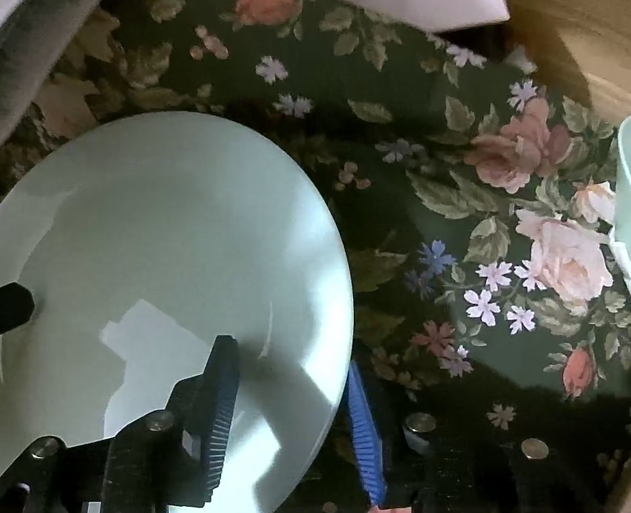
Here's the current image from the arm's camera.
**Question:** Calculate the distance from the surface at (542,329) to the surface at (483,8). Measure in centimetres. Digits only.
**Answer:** 13.1

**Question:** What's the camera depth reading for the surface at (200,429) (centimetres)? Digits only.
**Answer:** 7.4

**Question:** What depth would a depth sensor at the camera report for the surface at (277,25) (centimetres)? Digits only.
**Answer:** 11.7

